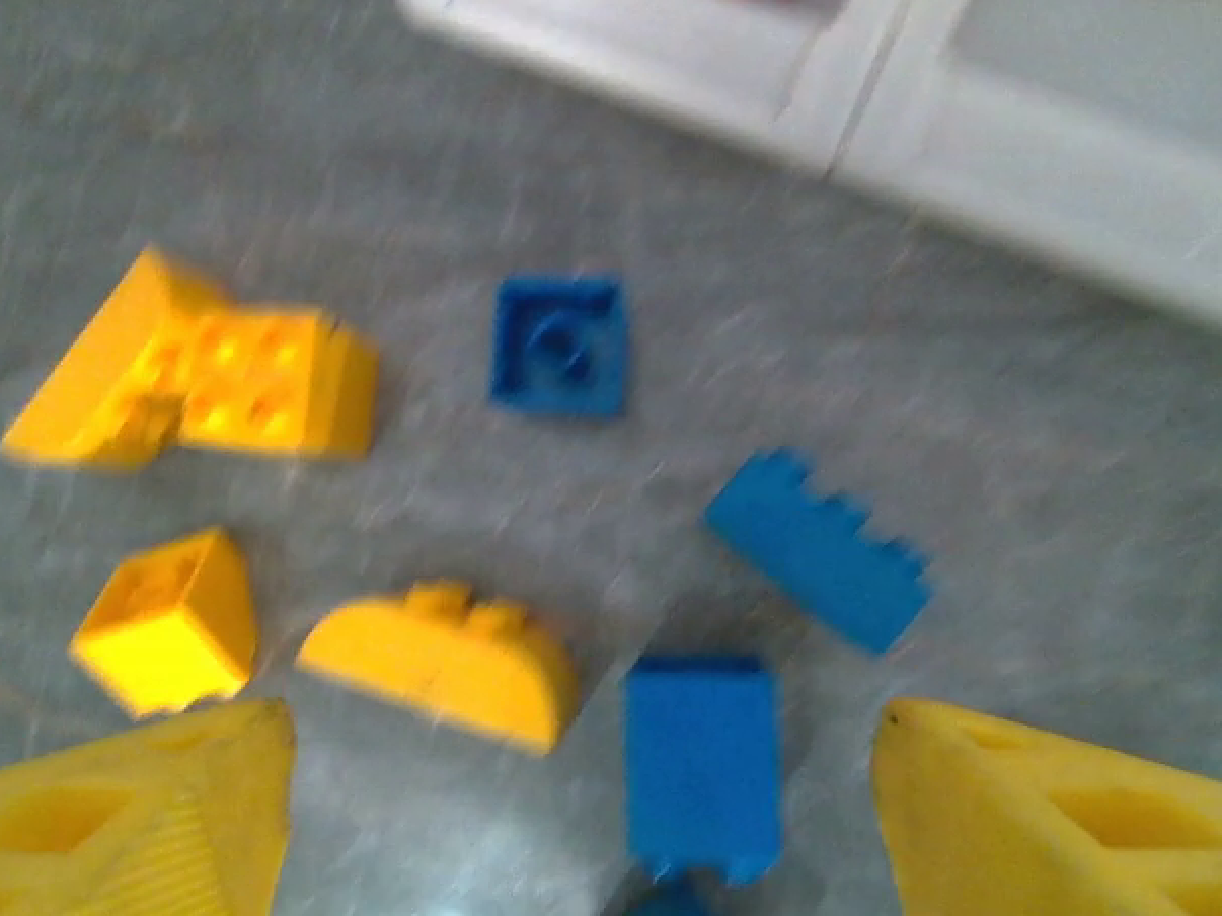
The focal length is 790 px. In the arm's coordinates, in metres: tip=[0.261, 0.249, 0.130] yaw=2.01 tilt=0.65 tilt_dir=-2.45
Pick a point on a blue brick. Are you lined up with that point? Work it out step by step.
Blue brick: pixel (702, 760)
Spot straight below the gripper: (655, 661)
Gap right in the image ≈ 0.009 m
Gap up in the image ≈ -0.020 m
Image right, in the arm's axes = (cos(yaw), sin(yaw)) = (cos(2.01), sin(2.01)) = (-0.425, 0.905)
Image up, in the arm's axes = (-sin(yaw), cos(yaw)) = (-0.905, -0.425)
Move = gap right × image right + gap up × image up = 0.009 × (-0.425, 0.905) + (-0.020) × (-0.905, -0.425) = (0.014, 0.017) m
New position = tip + move = (0.261, 0.249) + (0.014, 0.017) = (0.275, 0.266) m
Distance to move = √(0.014² + 0.017²) = 0.022 m
Lined up (within 0.02 m)? 0.022 ≥ 0.02, so no
